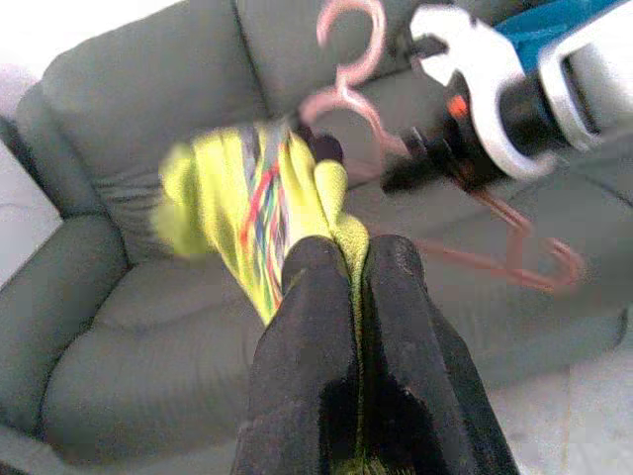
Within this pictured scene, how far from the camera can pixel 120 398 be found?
0.673 m

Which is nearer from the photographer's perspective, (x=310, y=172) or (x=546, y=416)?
(x=310, y=172)

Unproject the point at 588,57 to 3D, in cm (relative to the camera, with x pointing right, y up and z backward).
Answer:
(13.2, 8.6, -19.5)

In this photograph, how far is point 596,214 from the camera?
25.05 inches

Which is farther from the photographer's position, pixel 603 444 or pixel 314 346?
pixel 603 444

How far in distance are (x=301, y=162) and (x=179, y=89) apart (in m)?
0.886

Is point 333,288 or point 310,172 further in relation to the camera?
point 310,172

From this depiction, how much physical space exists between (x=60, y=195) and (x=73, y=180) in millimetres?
53

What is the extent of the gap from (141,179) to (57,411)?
19.84 inches

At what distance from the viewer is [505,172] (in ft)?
0.786

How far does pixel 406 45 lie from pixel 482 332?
1.620ft

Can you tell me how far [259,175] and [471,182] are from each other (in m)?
0.157

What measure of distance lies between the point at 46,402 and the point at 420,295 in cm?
83.7

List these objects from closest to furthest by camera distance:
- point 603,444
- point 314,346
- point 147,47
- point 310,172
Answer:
point 314,346
point 310,172
point 603,444
point 147,47

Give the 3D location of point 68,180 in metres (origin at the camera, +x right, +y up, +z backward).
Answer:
(-0.624, 0.134, -0.984)

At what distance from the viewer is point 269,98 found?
99.7 centimetres

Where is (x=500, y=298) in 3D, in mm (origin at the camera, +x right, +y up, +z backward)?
(273, -96, -602)

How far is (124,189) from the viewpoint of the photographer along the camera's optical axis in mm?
944

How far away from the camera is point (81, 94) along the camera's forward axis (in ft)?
2.974

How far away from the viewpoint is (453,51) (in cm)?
24.3

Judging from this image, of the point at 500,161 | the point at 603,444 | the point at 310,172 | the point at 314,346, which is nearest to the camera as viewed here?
the point at 314,346

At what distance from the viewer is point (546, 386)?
0.831 m

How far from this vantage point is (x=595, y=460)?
715mm
